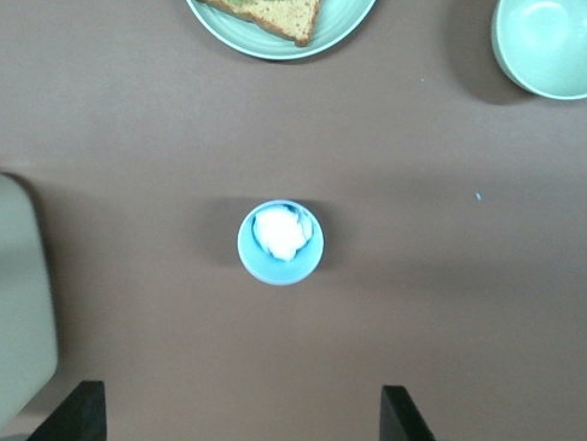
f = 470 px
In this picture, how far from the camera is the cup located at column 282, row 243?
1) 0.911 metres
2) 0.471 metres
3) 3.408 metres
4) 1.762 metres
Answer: 2) 0.471 metres
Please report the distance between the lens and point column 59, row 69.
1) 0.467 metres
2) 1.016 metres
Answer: 1) 0.467 metres
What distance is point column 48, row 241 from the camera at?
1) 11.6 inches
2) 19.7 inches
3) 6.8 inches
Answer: 2) 19.7 inches
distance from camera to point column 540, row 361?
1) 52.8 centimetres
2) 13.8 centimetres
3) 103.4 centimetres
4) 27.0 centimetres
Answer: 1) 52.8 centimetres
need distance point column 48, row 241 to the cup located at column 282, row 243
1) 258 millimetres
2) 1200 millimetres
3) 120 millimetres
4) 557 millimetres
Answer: 1) 258 millimetres
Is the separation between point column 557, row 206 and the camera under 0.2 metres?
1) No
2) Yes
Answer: 1) No
